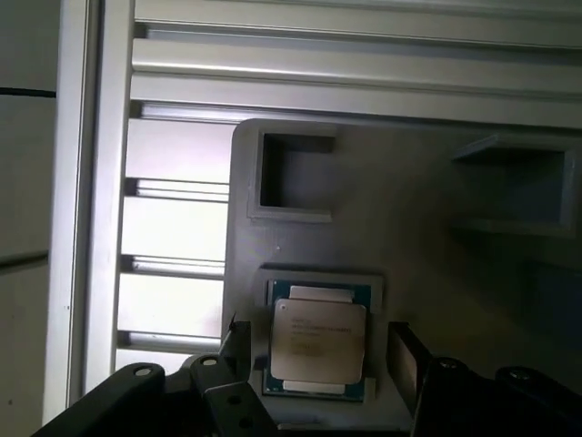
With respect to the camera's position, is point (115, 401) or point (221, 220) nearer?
point (115, 401)

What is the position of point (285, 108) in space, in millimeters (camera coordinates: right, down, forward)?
(-3, -57, 181)

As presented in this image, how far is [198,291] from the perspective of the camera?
0.606ft

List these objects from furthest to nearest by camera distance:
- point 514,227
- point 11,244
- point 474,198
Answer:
point 11,244 → point 474,198 → point 514,227

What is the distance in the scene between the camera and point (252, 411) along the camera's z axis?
80mm

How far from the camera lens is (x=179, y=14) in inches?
7.09

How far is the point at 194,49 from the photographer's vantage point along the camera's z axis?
7.11 inches

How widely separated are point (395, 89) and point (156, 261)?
0.492ft

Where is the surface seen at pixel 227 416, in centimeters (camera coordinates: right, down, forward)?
(-1.4, 4.2, 7.8)

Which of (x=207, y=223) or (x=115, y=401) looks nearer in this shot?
(x=115, y=401)

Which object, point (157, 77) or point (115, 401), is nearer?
point (115, 401)

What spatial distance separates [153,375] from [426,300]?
0.131 meters

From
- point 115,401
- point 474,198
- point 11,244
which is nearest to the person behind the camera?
point 115,401

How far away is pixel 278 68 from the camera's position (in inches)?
7.10

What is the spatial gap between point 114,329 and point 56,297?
0.110 ft

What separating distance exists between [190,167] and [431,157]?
0.120 meters

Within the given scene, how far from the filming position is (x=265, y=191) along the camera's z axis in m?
0.152

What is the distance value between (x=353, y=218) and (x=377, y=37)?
0.092 m

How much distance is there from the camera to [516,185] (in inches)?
6.50

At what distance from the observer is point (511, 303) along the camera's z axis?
17.5 cm

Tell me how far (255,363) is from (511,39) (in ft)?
0.667

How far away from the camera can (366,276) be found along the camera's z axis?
0.165 m

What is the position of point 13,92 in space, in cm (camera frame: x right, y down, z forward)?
(-83.4, -39.0, 106.4)
